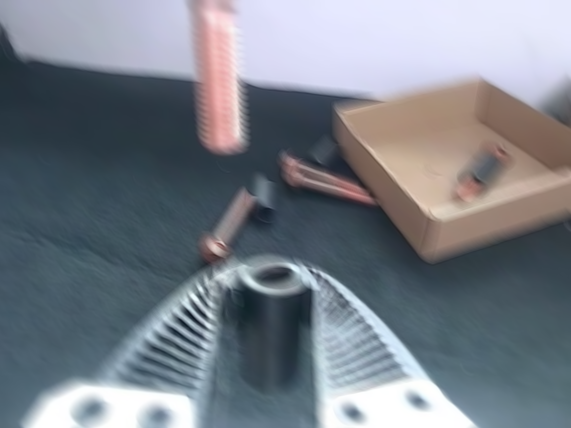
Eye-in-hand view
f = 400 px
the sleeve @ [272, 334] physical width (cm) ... 1.9
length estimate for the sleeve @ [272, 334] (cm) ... 4.2
